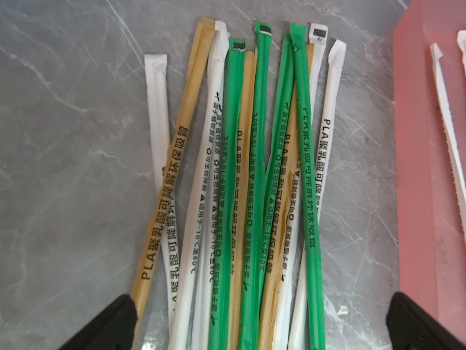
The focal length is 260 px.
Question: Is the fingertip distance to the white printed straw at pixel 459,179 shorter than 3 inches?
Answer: No

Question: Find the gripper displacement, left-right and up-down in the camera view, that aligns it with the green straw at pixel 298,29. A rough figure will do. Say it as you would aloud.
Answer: One inch right, three inches up

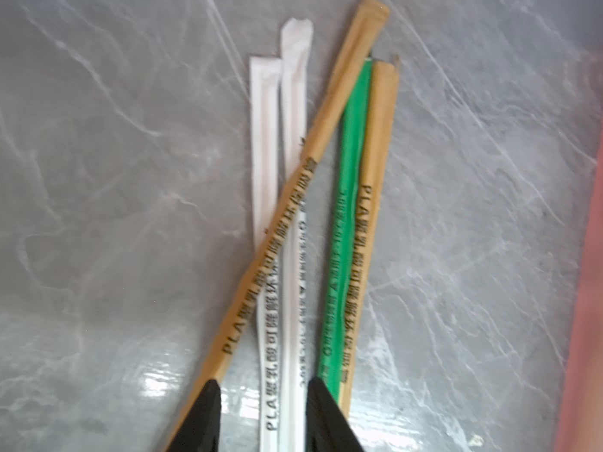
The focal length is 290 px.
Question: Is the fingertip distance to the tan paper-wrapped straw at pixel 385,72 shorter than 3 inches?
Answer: No

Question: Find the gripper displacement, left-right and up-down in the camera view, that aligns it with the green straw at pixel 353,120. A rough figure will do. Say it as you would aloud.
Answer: Two inches right, three inches up

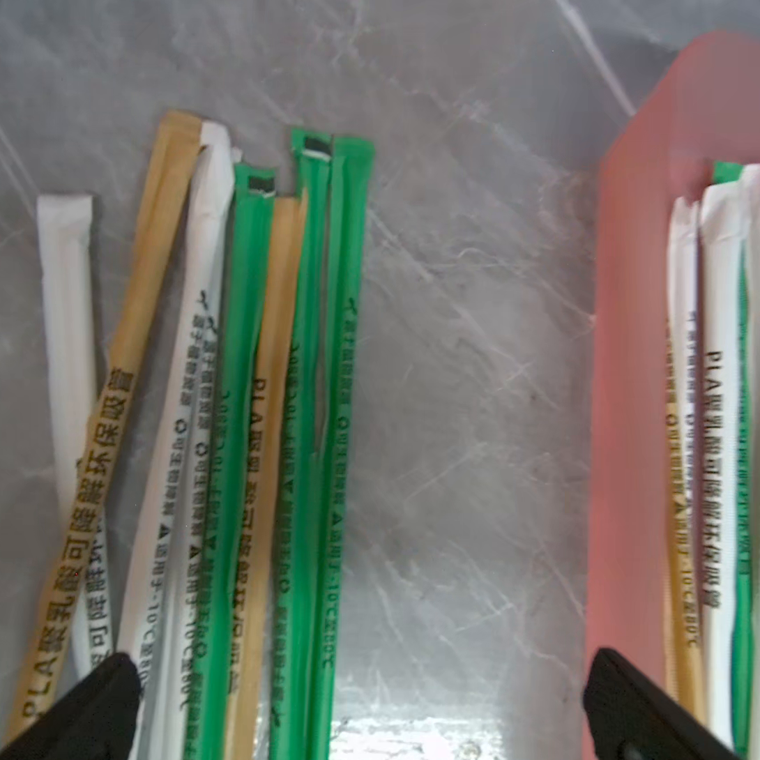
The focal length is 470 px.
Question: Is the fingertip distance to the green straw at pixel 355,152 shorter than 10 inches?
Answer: Yes

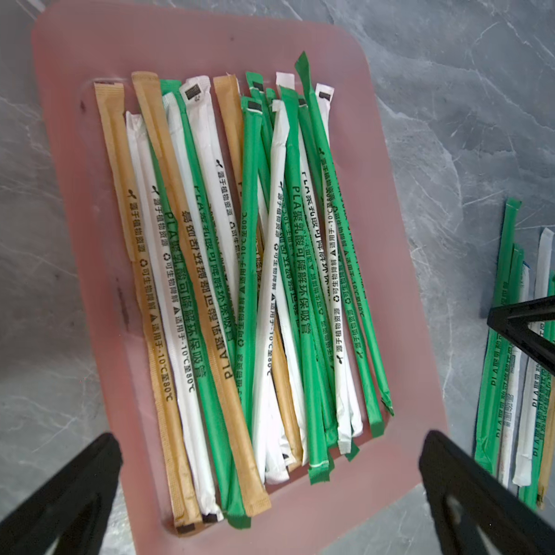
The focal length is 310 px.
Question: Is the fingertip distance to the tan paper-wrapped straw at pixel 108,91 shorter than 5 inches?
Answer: No

